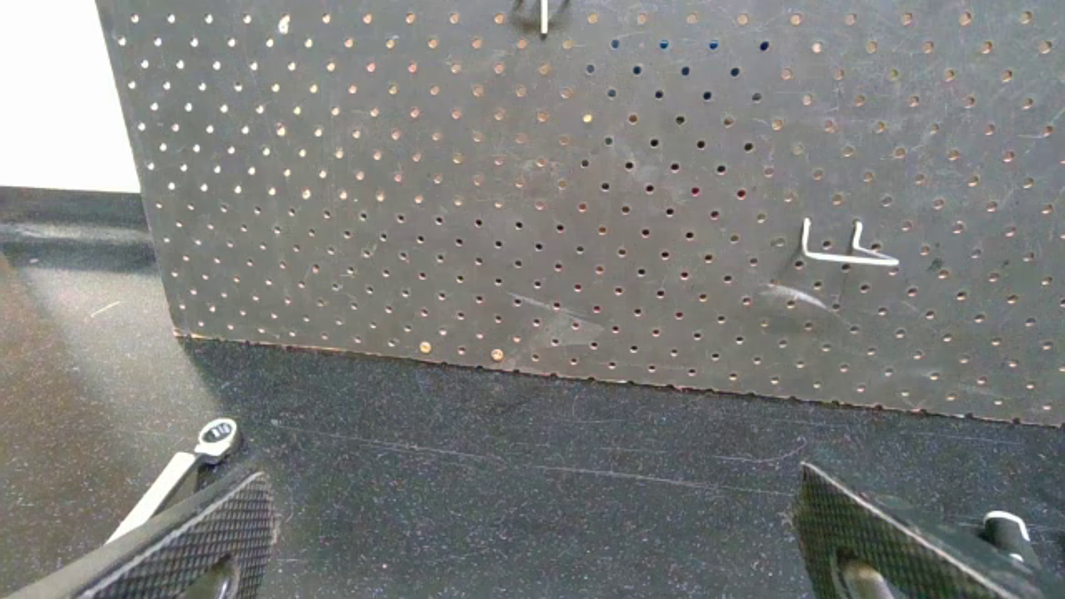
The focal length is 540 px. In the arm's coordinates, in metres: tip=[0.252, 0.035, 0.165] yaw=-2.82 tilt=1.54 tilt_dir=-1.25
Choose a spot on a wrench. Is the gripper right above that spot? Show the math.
Wrench: pixel (220, 435)
Going straight down, the gripper lands: below the picture
Offset right in the picture ≈ -0.191 m
Offset up in the picture ≈ 0.169 m
Picture right, in the arm's axes = (cos(yaw), sin(yaw)) = (cos(-2.82), sin(-2.82)) = (-0.949, -0.316)
Picture up, in the arm's axes = (-sin(yaw), cos(yaw)) = (0.316, -0.949)
Move = offset right × picture right + offset up × picture up = -0.191 × (-0.949, -0.316) + 0.169 × (0.316, -0.949) = (0.235, -0.100) m
Goal = tip + move = (0.252, 0.035) + (0.235, -0.100) = (0.487, -0.065) m
Distance to move = √(0.235² + (-0.100)²) = 0.255 m
Lined up (within 0.02 m)? 0.255 ≥ 0.02, so no
